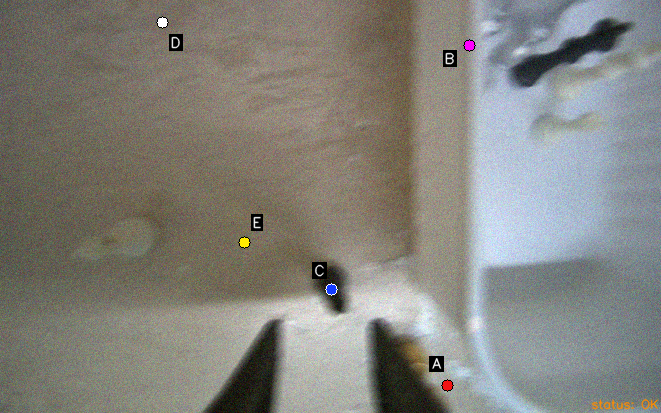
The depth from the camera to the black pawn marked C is 0.123 m.
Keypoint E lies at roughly 0.135 m from the camera.
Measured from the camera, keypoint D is 0.124 m away.
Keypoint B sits 0.077 m from the camera.
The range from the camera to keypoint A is 0.155 m.
